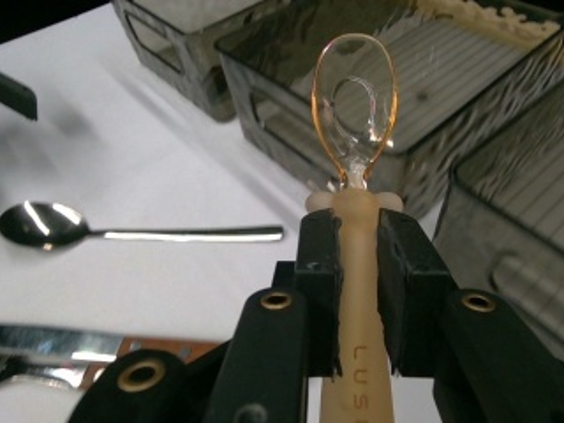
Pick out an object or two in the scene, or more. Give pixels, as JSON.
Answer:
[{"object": "clear amber bowl", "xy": [353, 115]}]

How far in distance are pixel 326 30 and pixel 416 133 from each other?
10.9cm

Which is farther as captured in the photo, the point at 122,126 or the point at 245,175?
the point at 122,126

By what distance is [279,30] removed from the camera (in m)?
0.28

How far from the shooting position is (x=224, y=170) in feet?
0.93

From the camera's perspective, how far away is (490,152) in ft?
0.54

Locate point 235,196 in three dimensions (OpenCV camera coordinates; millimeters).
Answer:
(-31, -10, 267)

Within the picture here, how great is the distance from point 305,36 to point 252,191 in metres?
0.13

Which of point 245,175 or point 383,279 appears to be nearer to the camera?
point 383,279

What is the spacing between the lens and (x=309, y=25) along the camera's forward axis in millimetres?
288

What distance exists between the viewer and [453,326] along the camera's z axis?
0.06 metres

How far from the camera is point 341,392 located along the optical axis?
0.224 ft

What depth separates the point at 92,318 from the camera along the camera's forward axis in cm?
22.8

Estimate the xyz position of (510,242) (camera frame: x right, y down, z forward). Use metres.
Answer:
(0.089, 0.012, 0.142)

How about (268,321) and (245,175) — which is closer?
(268,321)

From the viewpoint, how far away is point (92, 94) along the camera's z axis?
37.6 centimetres

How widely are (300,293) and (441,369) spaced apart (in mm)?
29

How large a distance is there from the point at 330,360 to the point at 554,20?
364mm
